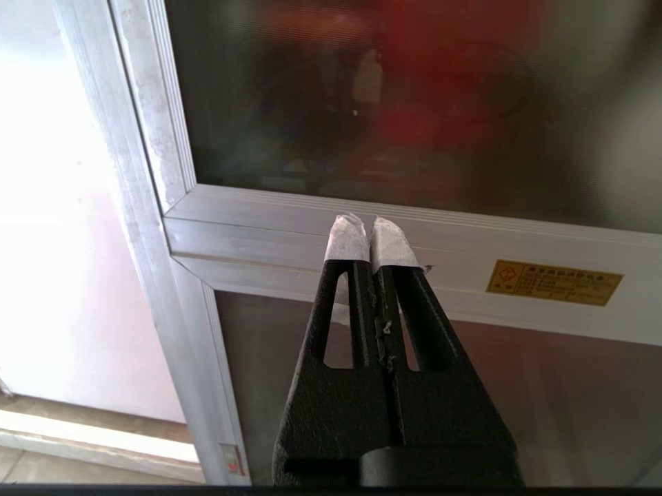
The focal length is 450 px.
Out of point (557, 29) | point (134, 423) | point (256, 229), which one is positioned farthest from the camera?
point (134, 423)

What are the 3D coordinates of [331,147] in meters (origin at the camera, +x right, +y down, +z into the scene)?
(0.000, -0.066, 0.292)

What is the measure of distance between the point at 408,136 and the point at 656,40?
0.14m

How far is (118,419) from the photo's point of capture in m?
1.00

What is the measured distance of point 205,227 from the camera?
13.27 inches

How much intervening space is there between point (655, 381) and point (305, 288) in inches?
12.32

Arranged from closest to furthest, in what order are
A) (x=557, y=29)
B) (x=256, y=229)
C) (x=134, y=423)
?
(x=557, y=29) < (x=256, y=229) < (x=134, y=423)

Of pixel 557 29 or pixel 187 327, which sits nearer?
pixel 557 29

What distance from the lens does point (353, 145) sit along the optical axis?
290 millimetres

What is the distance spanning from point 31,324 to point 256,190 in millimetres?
763

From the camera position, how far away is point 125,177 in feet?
1.02

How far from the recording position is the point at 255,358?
0.42 meters

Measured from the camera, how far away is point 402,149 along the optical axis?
28.8cm

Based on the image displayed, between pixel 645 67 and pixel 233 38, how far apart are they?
231 millimetres

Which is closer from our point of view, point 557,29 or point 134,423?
point 557,29

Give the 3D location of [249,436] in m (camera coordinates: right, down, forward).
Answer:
(-0.097, 0.223, 0.524)

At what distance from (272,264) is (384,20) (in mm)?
189

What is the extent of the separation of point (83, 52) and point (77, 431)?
104.4 cm

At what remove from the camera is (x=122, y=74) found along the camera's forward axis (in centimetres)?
27.0

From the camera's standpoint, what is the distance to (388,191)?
30.7 centimetres

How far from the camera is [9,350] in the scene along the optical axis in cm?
91.7

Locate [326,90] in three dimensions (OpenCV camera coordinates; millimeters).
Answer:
(-3, -96, 270)
